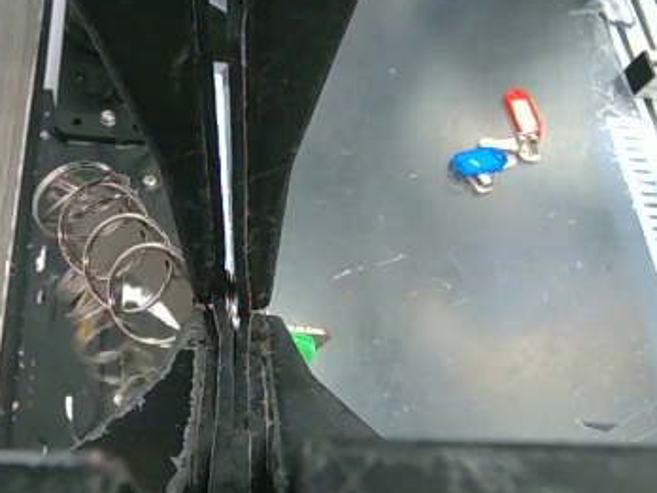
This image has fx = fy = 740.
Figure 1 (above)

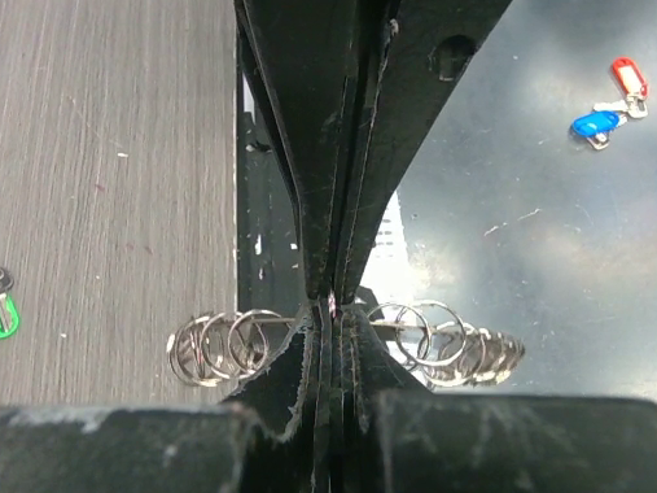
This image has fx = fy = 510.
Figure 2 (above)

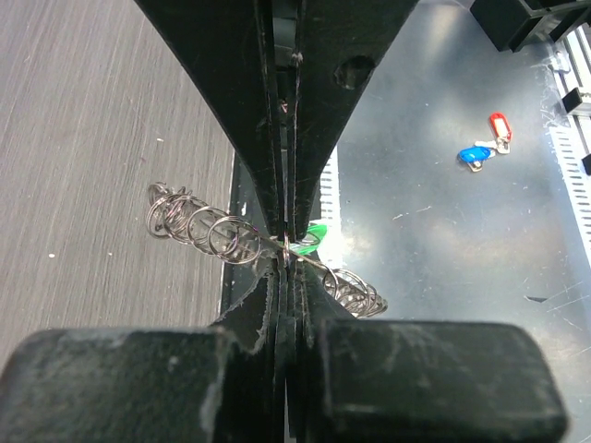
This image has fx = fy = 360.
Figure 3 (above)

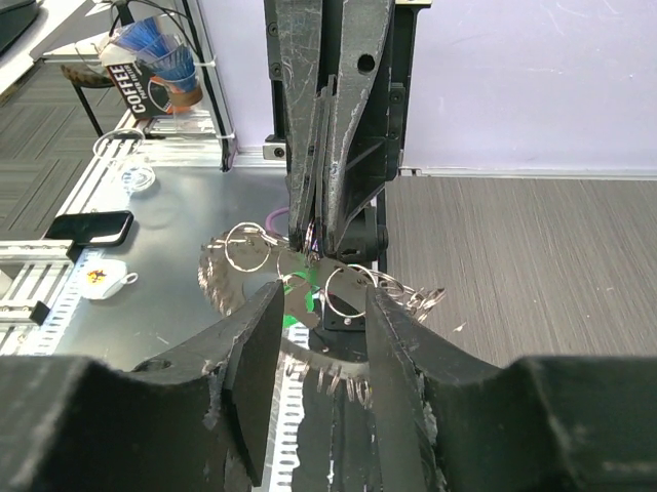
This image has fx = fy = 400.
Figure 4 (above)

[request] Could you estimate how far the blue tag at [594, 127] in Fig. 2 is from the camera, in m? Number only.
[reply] 0.453
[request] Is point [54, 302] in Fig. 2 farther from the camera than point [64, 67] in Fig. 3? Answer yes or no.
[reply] No.
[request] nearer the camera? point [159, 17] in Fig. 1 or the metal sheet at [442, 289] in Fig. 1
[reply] point [159, 17] in Fig. 1
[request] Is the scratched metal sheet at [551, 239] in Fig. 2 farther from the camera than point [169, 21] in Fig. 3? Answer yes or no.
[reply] Yes.
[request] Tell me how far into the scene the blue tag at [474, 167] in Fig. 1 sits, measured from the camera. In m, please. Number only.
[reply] 0.569
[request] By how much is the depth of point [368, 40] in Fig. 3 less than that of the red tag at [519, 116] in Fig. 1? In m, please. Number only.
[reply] 0.549
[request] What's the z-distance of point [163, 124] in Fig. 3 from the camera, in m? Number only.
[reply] 0.473
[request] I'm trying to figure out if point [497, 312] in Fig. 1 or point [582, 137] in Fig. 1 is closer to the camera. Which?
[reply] point [497, 312] in Fig. 1
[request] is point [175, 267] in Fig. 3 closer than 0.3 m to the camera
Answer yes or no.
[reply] No.
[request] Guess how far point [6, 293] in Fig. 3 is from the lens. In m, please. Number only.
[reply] 0.377
